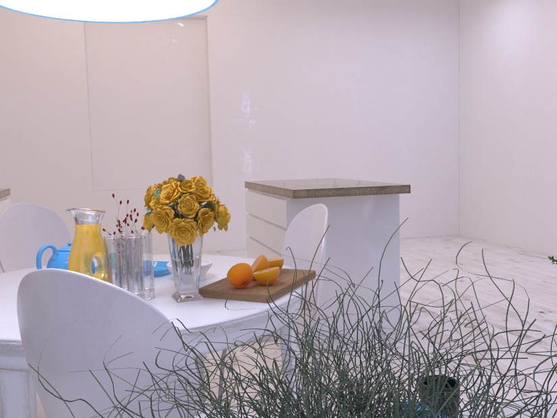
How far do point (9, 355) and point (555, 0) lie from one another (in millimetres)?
5626

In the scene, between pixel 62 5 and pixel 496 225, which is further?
pixel 496 225

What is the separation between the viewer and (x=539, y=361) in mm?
2868

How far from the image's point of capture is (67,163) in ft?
19.5

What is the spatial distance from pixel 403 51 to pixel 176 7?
5566 millimetres

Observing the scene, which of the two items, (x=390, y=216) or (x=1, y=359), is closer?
(x=1, y=359)

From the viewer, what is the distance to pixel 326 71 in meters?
6.58

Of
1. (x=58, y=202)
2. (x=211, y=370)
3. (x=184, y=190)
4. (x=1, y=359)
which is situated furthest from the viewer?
(x=58, y=202)

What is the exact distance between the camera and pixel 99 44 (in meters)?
6.07

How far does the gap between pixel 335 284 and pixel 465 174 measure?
14.0 ft

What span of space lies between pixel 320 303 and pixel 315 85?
382 centimetres

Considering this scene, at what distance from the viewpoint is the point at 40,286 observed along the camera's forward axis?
40.3 inches

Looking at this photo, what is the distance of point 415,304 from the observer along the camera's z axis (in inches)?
157

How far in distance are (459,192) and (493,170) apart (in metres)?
0.73

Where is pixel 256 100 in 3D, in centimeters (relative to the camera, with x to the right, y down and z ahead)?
(-24, -116, 640)

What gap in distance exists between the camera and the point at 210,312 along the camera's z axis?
1.51m

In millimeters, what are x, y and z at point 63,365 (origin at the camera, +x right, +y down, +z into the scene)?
(-368, 267, 1021)

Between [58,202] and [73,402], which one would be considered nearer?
[73,402]

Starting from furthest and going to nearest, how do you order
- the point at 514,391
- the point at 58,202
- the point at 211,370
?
the point at 58,202 → the point at 211,370 → the point at 514,391

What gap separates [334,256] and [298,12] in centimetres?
399

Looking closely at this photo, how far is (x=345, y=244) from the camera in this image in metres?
3.25

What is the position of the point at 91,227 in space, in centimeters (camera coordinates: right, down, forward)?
(-50, 5, 161)

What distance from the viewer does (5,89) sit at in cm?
574
